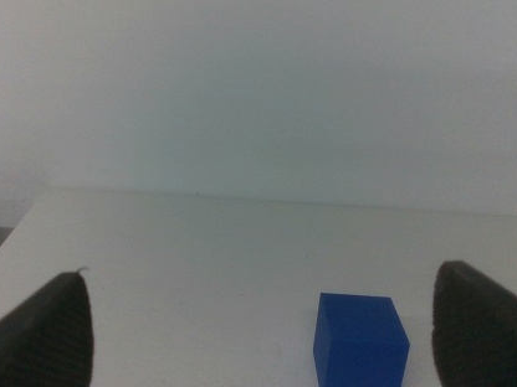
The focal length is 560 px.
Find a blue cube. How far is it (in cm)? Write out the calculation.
Position in the image: (361, 347)
Opposite edges: (315, 339), (408, 339)
Size in the image = 408 - 315 = 93 px
Physical size ≈ 6.3 cm
Depth = focal length × physical size / size in the image = 560 × 6.3 / 93 = 37.9 cm
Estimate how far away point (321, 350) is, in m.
0.38
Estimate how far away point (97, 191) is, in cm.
64.9
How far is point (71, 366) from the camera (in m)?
0.11
